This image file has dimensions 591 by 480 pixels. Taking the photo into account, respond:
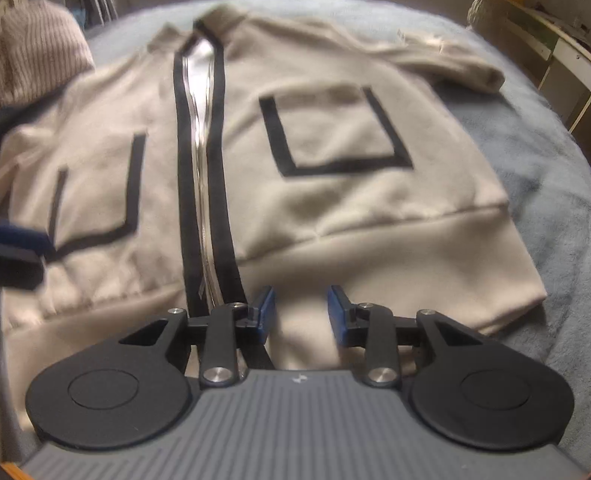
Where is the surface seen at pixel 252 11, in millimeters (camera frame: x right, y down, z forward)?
(-100, -522, 477)

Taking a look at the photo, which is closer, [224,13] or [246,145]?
[246,145]

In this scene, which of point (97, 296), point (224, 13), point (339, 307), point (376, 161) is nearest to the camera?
point (339, 307)

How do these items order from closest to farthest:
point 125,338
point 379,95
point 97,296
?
point 125,338 → point 97,296 → point 379,95

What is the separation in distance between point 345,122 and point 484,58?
1.630 feet

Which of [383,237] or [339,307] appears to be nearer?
[339,307]

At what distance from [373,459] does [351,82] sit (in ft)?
1.025

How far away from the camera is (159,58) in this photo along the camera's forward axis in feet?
1.046

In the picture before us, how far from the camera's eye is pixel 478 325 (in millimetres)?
153

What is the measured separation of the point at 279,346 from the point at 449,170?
19.2cm

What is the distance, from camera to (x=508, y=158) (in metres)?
0.247

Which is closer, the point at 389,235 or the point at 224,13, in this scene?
the point at 389,235

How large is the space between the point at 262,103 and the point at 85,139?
208 mm

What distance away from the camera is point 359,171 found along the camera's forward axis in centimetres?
20.7

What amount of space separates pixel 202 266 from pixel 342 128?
6.56 inches

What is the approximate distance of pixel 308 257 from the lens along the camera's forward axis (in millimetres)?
171

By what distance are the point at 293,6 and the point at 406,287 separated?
0.663 meters

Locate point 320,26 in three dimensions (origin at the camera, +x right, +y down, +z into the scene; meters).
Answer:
(0.035, -0.311, 0.321)

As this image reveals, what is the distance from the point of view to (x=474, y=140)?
25.1cm

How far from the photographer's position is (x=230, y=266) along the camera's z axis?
17.2 cm

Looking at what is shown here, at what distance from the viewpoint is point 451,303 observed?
16.3 centimetres

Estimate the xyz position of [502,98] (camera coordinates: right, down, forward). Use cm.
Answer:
(34.0, -22.7, 32.1)

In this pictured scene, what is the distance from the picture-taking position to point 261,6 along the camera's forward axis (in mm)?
499
